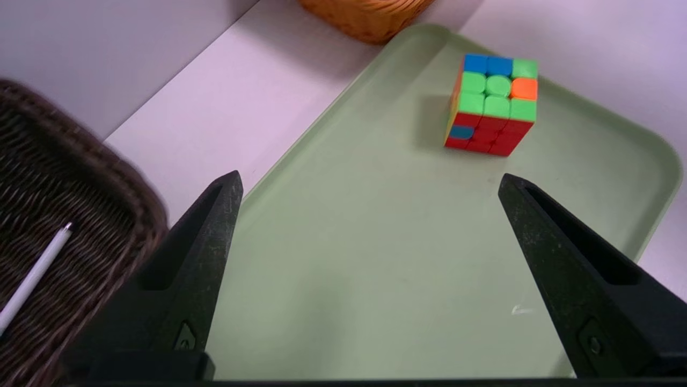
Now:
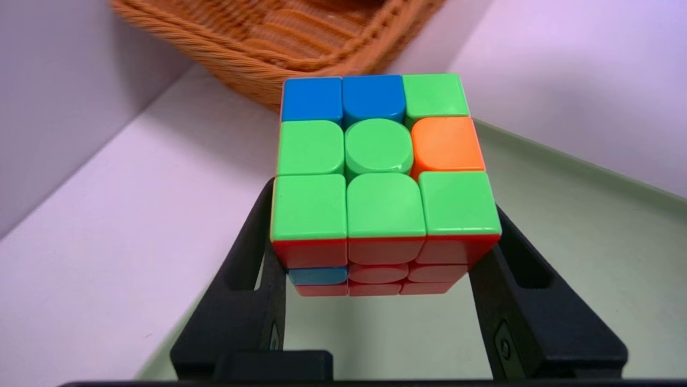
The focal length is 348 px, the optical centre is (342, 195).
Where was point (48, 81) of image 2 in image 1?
out of view
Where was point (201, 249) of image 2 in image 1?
[287, 122]
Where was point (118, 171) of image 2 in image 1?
[221, 65]
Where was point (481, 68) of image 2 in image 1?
[502, 11]
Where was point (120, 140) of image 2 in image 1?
[220, 42]
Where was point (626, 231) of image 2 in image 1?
[578, 133]
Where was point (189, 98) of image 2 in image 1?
[273, 14]
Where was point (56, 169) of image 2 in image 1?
[179, 58]
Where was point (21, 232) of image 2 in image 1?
[155, 102]
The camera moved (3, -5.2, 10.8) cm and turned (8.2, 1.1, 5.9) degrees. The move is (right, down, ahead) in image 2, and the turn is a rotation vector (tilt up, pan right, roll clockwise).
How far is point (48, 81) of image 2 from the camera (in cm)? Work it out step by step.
In image 1: out of view, so can't triangulate
Estimated depth: about 23.0 cm
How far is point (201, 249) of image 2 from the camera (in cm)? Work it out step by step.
In image 1: (287, 122)
Lens distortion: small
With the camera's turn undone = (287, 122) rotated by (-8.2, -1.1, -5.9) degrees = (277, 179)
Shift in x = 277 - 201 = 76 px
Pixels from centre = 277 - 342 = -65 px
Depth = (focal length * move right - pixels from centre * move ahead) / shift = (348 * 3 - (-65) * 10.8) / 76 = (1044 - (-702)) / 76 = 1746 / 76 = 23.0 cm
